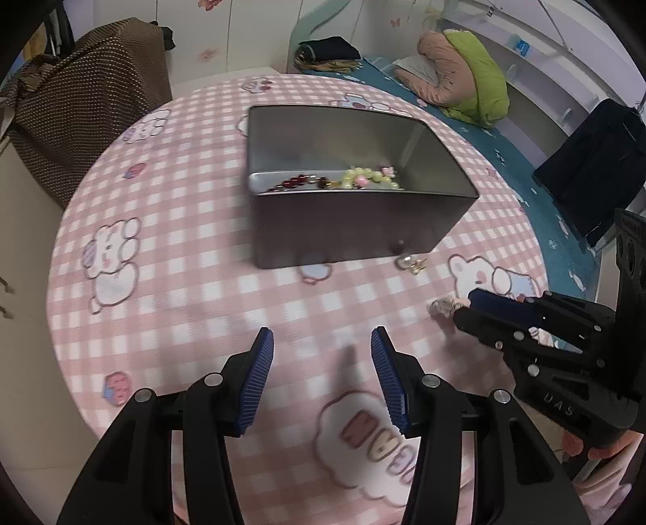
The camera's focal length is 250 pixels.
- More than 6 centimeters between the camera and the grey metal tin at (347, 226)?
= yep
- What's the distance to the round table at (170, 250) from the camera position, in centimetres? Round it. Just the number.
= 15
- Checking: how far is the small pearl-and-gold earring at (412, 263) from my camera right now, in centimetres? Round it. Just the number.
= 18
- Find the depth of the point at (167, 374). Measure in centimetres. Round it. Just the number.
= 12
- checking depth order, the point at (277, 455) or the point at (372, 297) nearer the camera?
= point at (277, 455)
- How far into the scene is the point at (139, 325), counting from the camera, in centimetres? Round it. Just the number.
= 13
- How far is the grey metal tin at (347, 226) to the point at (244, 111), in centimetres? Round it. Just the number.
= 24
